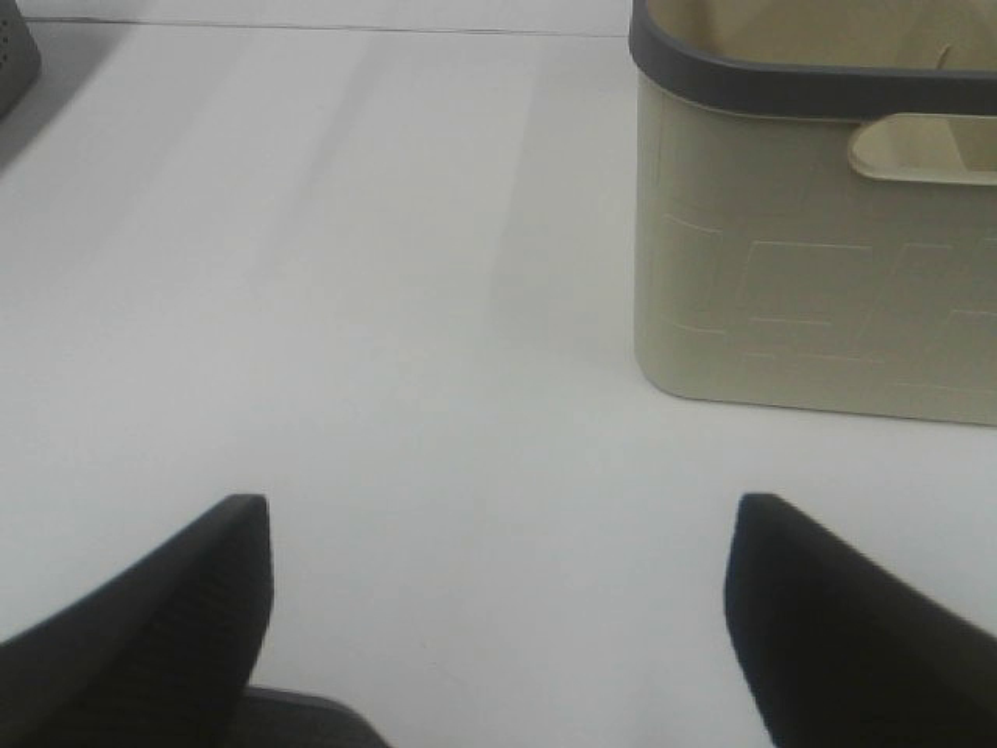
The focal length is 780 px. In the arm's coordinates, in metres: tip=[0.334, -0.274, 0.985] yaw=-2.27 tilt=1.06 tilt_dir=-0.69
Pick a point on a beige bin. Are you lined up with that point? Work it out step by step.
Beige bin: at (810, 248)
Where the gripper would land if lowered vertically: below the picture
Error right in the picture ~ 0.130 m
Error up in the picture ~ 0.184 m
Picture right, in the arm's axes = (cos(yaw), sin(yaw)) = (cos(-2.27), sin(-2.27)) = (-0.644, -0.765)
Picture up, in the arm's axes = (-sin(yaw), cos(yaw)) = (0.765, -0.644)
Move = error right * picture right + error up * picture up = 0.130 * (-0.644, -0.765) + 0.184 * (0.765, -0.644) = (0.057, -0.218) m
Target = tip + move = (0.334, -0.274) + (0.057, -0.218) = (0.391, -0.492) m
Distance to move = sqrt(0.057**2 + (-0.218)**2) = 0.225 m
Lined up (within 0.02 m)? 0.225 >= 0.02, so no
